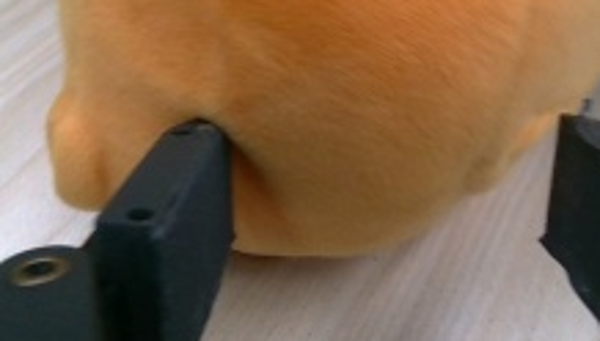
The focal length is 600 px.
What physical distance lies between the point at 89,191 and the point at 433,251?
0.09 m

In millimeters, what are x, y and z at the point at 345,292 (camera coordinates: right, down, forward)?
(11, 30, 147)

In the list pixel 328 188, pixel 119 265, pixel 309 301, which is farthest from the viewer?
pixel 309 301

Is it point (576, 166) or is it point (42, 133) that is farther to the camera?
point (42, 133)

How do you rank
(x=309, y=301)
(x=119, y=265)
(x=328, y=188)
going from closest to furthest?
(x=119, y=265) < (x=328, y=188) < (x=309, y=301)

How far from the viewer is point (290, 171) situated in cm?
9.2

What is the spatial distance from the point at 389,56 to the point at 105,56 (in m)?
0.04

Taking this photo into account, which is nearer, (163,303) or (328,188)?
(163,303)

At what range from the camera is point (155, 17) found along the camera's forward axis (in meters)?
0.09

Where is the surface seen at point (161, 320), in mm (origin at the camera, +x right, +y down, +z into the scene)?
(-16, 17, 72)

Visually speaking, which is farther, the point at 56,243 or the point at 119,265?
the point at 56,243

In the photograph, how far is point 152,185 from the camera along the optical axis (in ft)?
0.25

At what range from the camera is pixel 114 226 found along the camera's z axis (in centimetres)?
7.0

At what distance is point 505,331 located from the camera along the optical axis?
0.14 meters

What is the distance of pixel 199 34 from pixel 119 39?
14mm

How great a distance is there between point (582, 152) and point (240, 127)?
5.2cm

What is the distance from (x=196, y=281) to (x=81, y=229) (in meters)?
0.08

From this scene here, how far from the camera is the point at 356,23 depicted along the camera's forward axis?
8.7 centimetres

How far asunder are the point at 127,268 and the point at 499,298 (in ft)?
0.35

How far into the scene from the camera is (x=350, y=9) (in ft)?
0.28

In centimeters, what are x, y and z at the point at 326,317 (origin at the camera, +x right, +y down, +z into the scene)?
(0.6, 3.4, 14.3)

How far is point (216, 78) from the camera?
0.284 feet

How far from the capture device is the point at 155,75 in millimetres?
91
